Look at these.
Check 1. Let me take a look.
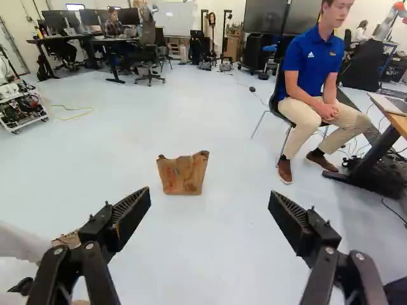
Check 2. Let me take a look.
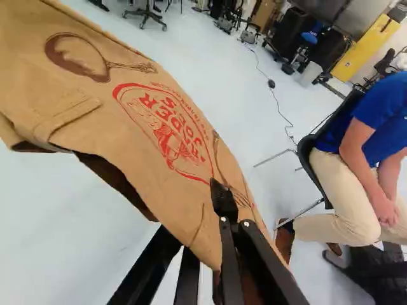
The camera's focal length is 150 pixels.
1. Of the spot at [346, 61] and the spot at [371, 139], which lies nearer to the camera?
The spot at [371, 139]
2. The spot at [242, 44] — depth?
About 3.253 m
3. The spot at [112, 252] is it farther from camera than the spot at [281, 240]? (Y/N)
N
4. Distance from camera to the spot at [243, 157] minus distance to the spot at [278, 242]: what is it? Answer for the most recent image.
About 0.388 m
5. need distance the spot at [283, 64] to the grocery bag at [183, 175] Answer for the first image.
About 1.117 m
